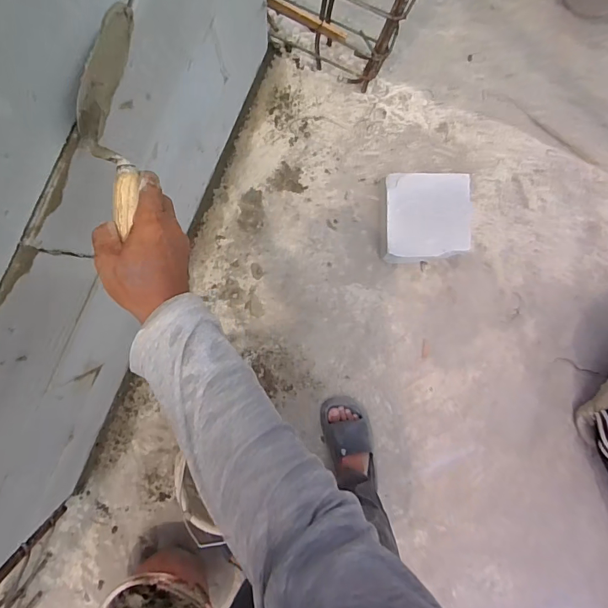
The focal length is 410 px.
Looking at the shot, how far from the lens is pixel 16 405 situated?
52.9 centimetres

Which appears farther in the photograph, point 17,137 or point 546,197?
point 546,197

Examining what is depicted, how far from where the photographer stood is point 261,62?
3.234ft

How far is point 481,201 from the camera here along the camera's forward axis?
1090 mm

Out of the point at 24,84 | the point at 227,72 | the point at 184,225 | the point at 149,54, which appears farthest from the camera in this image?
the point at 184,225

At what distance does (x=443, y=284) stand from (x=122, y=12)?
92.2 centimetres

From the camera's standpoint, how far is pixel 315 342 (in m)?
1.064

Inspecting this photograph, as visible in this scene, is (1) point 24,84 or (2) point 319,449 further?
(2) point 319,449

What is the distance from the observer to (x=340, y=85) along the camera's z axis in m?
1.041

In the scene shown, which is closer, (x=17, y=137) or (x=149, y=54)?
(x=17, y=137)

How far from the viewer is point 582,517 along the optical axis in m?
1.112

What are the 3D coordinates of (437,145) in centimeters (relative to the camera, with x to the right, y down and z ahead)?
(35.1, -42.0, 107.3)

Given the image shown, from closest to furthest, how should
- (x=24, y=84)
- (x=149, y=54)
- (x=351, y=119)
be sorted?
(x=24, y=84)
(x=149, y=54)
(x=351, y=119)

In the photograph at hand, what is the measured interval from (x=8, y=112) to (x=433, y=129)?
1.017 meters

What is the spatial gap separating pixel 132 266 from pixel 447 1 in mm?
1255

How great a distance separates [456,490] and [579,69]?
4.144ft

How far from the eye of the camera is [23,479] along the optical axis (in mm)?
674

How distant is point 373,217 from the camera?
1066 mm

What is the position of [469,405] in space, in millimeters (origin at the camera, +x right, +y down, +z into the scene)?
(415, 250, 1099)

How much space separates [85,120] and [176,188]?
1.291 feet

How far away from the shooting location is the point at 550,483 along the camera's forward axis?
1110 mm

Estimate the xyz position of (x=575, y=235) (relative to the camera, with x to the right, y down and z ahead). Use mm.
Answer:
(718, -188, 1124)

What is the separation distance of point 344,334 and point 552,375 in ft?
1.785
